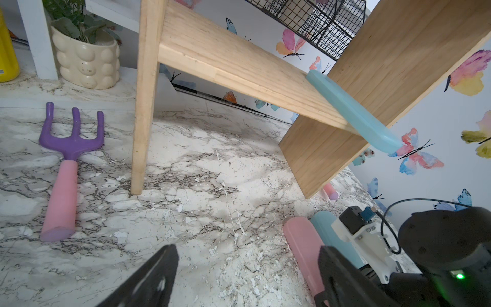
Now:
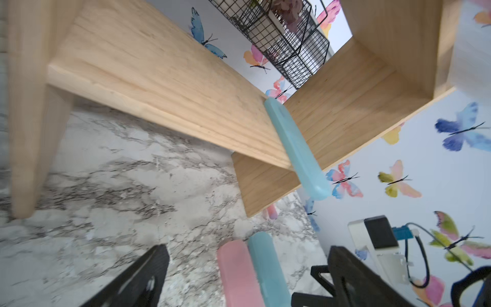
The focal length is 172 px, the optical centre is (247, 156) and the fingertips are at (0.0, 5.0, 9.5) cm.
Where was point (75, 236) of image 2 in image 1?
[170, 208]
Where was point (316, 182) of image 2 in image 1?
[381, 132]
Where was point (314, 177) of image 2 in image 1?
[378, 129]
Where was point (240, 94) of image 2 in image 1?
[283, 69]
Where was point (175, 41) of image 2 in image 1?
[223, 35]
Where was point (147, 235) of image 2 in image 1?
[220, 210]
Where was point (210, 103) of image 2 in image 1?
[261, 72]
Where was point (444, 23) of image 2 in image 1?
out of view
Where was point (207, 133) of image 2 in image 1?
[264, 92]
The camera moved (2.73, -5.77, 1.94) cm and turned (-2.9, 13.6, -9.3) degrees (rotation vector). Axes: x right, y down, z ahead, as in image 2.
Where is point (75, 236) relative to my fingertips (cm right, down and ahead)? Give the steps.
Match in image 1: (170, 208)
Lens distortion: small
With the camera's turn undone = (170, 208) rotated by (2.9, -13.6, 9.3) degrees = (107, 188)
Disparity in y = 188 - 236 = -48 px
Pixels from centre = 188 - 156 = 32 px
Depth = (focal length * move down - pixels from centre * move ahead) / disparity = (172 * (-5.77) - 32 * 1.94) / (-48) = (-992.44 - 62.08) / (-48) = -1054.52 / (-48) = 22.0 cm
Right of the camera ≈ -22.2 cm
Down from the camera ≈ 9.5 cm
Offset = (right, down, depth) - fingertips = (-22.2, 9.5, 22.0) - (0.0, 5.0, 9.5) = (-22.2, 4.5, 12.5) cm
Would the fingertips close on that exact spot? no
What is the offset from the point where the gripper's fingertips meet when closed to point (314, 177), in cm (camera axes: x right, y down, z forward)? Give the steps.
Match in image 1: (378, 129)
Lens distortion: small
With the camera's turn undone = (378, 129) rotated by (2.9, -13.6, 9.3) degrees = (326, 140)
Disparity in y = 140 - 177 = -37 px
Pixels from centre = 140 - 156 = -16 px
Depth = (focal length * move down - pixels from centre * move ahead) / disparity = (172 * (-5.77) - (-16) * 1.94) / (-37) = (-992.44 - (-31.04)) / (-37) = -961.4 / (-37) = 26.0 cm
Right of the camera ≈ 10.0 cm
Down from the camera ≈ 3.0 cm
Offset = (right, down, depth) - fingertips = (10.0, 3.0, 26.0) - (0.0, 5.0, 9.5) = (10.0, -2.0, 16.5) cm
Would the fingertips close on that exact spot? no
